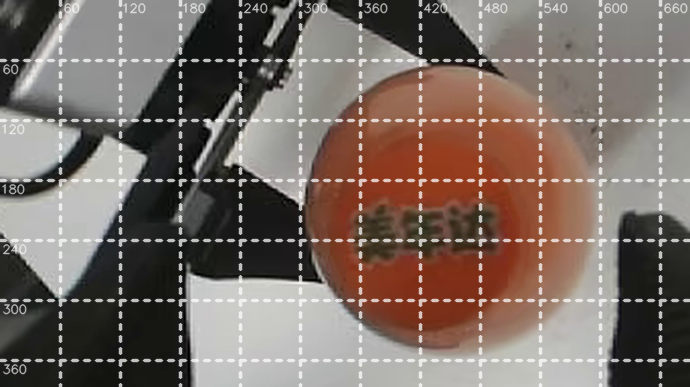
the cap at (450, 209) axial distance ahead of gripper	0.03 m
